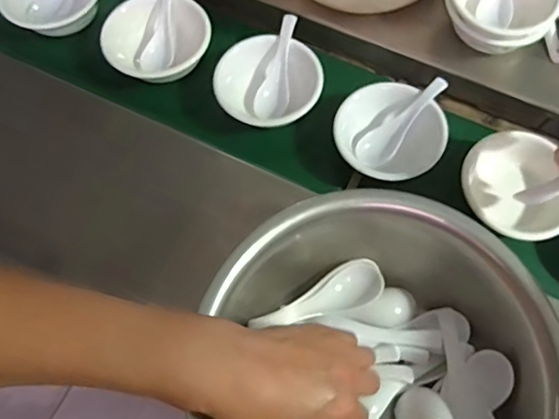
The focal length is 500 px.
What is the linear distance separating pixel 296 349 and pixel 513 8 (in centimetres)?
42.8

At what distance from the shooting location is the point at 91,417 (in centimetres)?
132.7

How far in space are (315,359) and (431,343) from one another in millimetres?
138

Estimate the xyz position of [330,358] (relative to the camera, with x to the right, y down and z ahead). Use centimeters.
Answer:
(3.3, 9.1, 30.8)

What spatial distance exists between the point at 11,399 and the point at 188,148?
1068mm

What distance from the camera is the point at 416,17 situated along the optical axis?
56.5cm

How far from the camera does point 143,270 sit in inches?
20.40

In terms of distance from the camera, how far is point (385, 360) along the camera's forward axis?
39.2cm

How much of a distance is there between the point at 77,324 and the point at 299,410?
0.131 metres

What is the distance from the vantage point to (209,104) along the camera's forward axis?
1.913 feet

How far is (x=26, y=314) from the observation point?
0.283 metres

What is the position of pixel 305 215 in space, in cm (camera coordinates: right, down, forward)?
(2.2, 0.4, 36.8)

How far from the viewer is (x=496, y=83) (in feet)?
1.830

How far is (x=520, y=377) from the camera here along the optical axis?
1.161 ft

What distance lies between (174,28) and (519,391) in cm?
50.6

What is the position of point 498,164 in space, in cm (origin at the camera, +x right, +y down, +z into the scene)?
(23.2, -4.8, 50.7)

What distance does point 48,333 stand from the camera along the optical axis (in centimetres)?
28.0
